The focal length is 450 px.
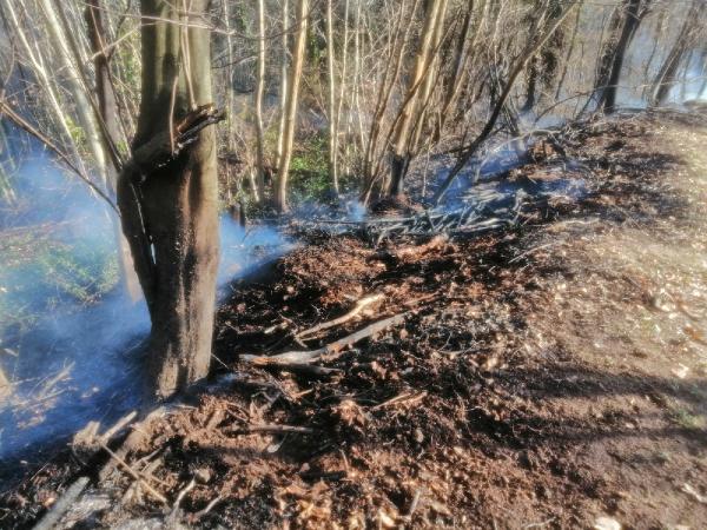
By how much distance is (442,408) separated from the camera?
8.11 feet

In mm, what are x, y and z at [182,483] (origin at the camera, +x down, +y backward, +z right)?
(1114, -2283, -874)

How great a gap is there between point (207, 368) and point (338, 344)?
87 cm

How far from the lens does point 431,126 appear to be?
671cm

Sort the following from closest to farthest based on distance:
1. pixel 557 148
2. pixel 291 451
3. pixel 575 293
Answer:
pixel 291 451 < pixel 575 293 < pixel 557 148

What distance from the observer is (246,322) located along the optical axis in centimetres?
389

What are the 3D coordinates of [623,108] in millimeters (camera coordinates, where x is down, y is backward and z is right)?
(-3086, -8852, 5344)

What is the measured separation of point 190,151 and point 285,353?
1.44 meters

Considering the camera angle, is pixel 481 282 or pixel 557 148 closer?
pixel 481 282

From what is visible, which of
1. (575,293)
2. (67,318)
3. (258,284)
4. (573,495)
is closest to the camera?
(573,495)

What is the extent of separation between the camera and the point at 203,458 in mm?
2398

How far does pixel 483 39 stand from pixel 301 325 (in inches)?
183

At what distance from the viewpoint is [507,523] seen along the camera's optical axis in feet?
6.40

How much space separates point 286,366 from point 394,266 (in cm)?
172

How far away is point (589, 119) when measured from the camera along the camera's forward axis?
8.41 m

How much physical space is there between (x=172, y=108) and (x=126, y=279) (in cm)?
353

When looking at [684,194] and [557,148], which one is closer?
[684,194]

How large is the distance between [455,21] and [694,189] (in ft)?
11.2

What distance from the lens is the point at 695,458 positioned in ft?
7.33

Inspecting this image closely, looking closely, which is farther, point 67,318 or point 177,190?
point 67,318

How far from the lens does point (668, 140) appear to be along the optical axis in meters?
6.89

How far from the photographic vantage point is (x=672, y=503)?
2.03m

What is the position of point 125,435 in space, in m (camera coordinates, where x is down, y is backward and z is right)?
(0.97, -2.55, -1.30)
